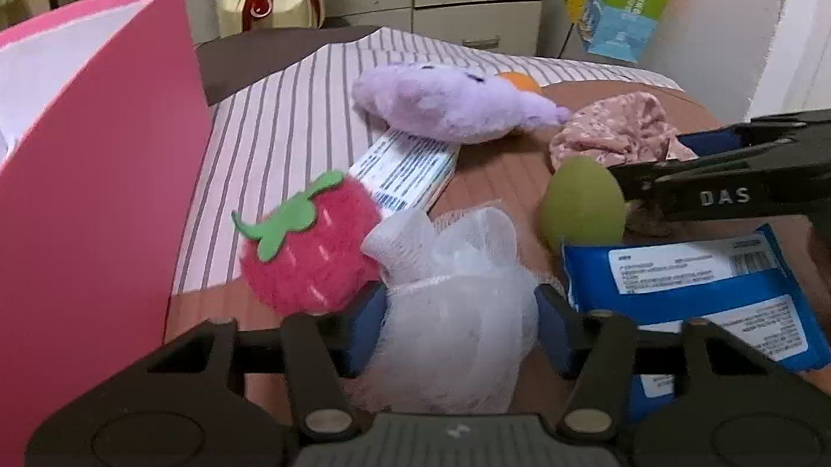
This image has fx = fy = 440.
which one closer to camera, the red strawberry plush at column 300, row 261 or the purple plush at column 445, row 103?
The red strawberry plush.
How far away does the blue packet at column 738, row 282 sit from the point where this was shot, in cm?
~17.0cm.
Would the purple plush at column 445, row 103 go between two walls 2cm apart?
No.
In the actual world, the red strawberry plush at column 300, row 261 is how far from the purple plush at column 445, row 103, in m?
~0.099m.
